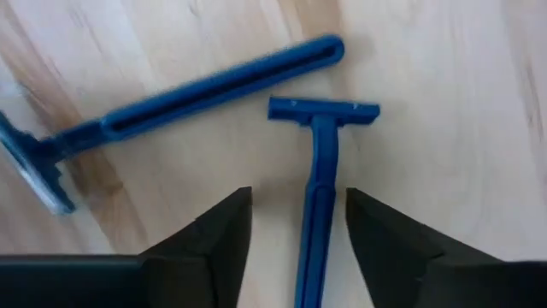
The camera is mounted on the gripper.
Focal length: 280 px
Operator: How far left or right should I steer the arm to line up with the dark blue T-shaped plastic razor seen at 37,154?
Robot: Left 89 mm.
